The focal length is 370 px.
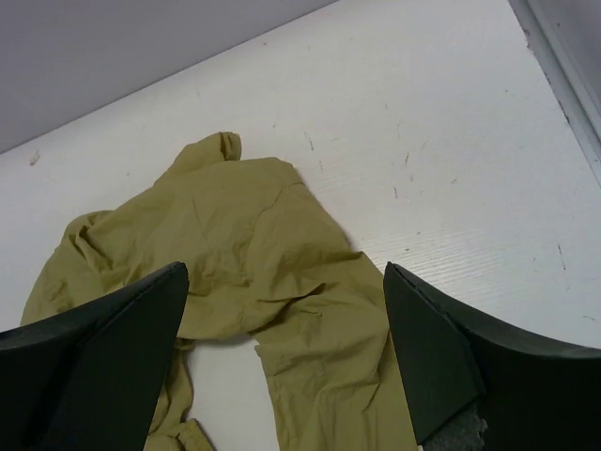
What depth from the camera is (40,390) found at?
0.214ft

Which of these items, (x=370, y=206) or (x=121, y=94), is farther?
(x=121, y=94)

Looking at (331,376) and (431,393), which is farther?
(331,376)

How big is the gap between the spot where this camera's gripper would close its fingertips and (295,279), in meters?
0.259

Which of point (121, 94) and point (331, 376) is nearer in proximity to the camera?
point (331, 376)

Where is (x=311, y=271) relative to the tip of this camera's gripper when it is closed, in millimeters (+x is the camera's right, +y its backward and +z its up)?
(18, -261, -28)

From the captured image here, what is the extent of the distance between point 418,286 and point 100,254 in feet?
1.656

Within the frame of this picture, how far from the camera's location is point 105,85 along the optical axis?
63.5 cm

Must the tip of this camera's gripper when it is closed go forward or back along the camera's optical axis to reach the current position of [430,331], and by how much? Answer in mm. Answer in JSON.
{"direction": "back", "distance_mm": 51}

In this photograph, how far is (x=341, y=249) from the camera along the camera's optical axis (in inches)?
15.99

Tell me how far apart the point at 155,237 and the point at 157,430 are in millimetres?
236

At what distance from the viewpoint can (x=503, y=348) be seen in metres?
0.068

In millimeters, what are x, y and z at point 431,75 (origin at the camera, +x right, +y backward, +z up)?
(163, -456, 194)

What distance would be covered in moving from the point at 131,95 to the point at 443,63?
528 millimetres

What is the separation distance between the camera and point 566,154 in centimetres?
37.3

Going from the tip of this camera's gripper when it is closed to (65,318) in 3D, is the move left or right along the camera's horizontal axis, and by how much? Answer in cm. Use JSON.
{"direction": "left", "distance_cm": 5.0}

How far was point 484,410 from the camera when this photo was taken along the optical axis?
0.070 m

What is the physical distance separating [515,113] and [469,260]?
0.578 ft

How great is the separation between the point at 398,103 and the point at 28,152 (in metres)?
0.722

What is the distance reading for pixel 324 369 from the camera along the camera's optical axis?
0.388 m

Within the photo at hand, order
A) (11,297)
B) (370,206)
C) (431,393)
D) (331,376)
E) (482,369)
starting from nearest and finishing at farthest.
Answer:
(482,369), (431,393), (331,376), (370,206), (11,297)

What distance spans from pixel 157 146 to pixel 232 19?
0.751 ft

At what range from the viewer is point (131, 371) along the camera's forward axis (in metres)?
0.101

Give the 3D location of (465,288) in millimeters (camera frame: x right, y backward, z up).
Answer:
(166, -370, -58)

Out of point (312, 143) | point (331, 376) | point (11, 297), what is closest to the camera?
point (331, 376)

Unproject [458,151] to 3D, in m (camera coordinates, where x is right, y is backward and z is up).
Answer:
(0.179, -0.415, 0.090)

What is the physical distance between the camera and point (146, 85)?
2.133 ft
